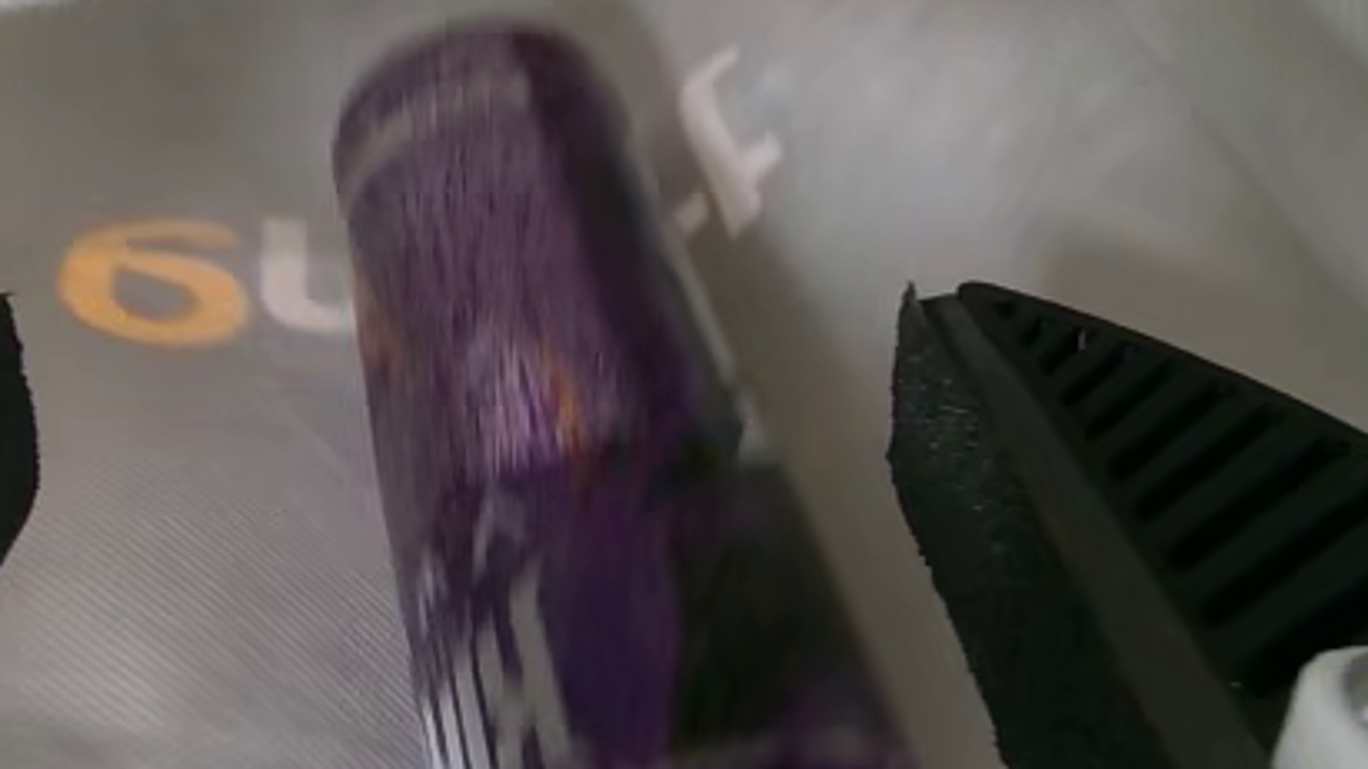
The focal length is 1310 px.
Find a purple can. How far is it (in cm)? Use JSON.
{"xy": [570, 481], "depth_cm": 15.7}
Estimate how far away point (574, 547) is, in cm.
15.0
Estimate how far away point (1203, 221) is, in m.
0.250
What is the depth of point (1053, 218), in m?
0.258
